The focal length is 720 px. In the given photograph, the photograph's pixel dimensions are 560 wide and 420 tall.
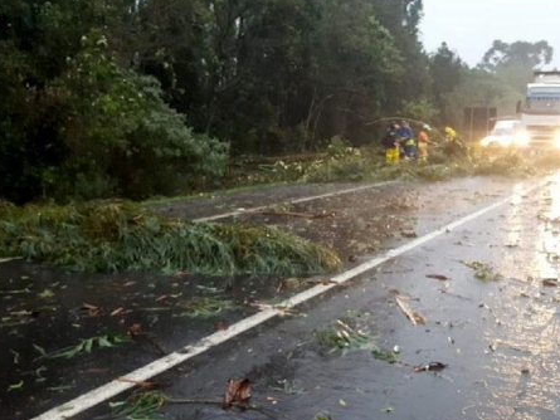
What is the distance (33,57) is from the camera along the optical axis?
723 inches

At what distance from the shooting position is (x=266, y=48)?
31234 millimetres

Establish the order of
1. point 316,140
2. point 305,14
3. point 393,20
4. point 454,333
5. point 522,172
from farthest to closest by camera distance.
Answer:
point 393,20 > point 316,140 > point 305,14 > point 522,172 > point 454,333

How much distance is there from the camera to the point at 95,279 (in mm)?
7747

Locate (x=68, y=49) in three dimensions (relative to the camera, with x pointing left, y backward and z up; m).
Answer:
(5.38, -18.46, 4.08)

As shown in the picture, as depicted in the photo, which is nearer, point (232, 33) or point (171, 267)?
point (171, 267)

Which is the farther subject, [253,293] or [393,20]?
[393,20]

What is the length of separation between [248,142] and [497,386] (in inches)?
1156

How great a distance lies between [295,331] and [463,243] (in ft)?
18.0

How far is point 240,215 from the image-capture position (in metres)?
12.5

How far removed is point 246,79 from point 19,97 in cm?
1669

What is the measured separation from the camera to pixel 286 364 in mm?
5289

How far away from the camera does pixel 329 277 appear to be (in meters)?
8.22

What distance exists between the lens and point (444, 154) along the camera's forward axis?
90.2 feet

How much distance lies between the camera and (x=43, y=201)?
590 inches

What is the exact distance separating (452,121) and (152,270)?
48.4 m

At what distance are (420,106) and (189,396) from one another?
132 ft

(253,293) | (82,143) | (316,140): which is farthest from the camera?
(316,140)

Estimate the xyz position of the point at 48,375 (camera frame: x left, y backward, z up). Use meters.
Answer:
(1.58, -4.92, -1.13)

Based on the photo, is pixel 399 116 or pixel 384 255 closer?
pixel 384 255

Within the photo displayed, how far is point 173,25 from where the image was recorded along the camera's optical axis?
945 inches

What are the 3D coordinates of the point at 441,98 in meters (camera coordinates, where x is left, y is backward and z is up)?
(-11.84, -52.88, 8.18)

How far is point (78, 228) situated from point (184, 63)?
20.0 m
